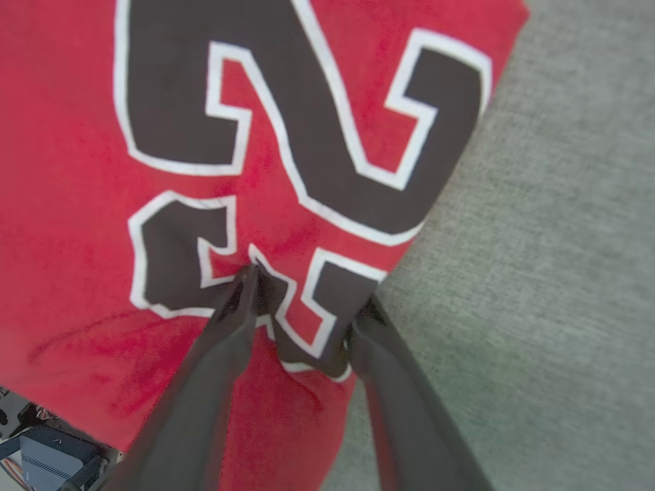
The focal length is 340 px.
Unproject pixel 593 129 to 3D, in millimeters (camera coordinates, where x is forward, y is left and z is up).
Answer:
(76, -56, 25)

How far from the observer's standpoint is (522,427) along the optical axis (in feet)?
0.328

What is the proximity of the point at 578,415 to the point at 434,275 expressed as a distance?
56 mm

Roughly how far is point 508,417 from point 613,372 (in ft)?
0.093

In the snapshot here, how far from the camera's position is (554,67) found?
74 millimetres

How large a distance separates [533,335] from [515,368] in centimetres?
1.1

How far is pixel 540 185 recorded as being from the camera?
0.081 metres

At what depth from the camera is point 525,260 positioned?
86 millimetres

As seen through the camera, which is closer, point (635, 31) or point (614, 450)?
point (635, 31)

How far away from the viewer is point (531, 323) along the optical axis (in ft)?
0.296

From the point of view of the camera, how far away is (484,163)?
0.266 ft

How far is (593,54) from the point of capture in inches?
2.84

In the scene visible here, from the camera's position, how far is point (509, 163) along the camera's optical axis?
80mm

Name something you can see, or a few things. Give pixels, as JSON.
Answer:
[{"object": "garment", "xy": [22, 171]}]

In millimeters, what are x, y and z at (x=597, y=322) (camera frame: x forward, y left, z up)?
(88, -65, -19)

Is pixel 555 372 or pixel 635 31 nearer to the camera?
pixel 635 31

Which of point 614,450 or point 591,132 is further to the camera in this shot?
point 614,450

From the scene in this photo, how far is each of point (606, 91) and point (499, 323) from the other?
0.186 ft
